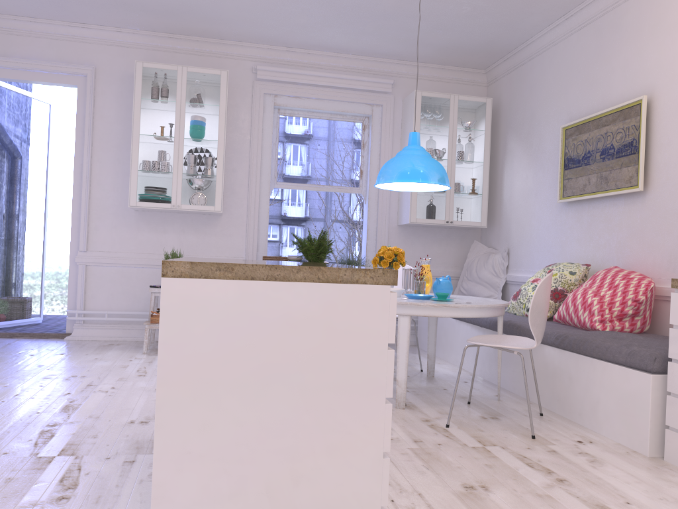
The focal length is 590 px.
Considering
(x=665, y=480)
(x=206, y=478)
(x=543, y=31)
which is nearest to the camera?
(x=206, y=478)

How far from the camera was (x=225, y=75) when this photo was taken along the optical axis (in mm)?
5386

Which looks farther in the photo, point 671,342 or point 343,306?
point 671,342

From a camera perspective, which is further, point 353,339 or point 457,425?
point 457,425

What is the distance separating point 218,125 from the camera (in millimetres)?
5376

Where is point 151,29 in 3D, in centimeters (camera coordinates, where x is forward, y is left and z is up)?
(551, 176, 211)

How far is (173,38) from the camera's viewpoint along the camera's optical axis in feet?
18.5

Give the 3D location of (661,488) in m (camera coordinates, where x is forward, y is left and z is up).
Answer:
(2.36, -1.30, -0.94)

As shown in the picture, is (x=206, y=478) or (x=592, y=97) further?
(x=592, y=97)

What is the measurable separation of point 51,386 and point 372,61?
13.9 feet

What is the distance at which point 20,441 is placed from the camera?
2.59 m

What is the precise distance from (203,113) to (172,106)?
0.91 ft

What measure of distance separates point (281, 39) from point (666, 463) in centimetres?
468

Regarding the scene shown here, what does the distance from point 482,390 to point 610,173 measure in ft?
5.83

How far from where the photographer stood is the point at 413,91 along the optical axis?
5799mm

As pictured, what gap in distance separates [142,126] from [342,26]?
2.00 metres

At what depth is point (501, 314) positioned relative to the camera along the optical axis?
3670mm

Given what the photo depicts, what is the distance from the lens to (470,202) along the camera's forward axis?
588 cm

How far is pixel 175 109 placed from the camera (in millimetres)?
5297

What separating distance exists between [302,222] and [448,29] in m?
4.63

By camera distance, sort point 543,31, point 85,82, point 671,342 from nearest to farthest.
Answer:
point 671,342 < point 543,31 < point 85,82

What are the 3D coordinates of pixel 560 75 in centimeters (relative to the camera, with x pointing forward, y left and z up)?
(496, -187, 151)

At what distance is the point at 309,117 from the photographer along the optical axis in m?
6.09
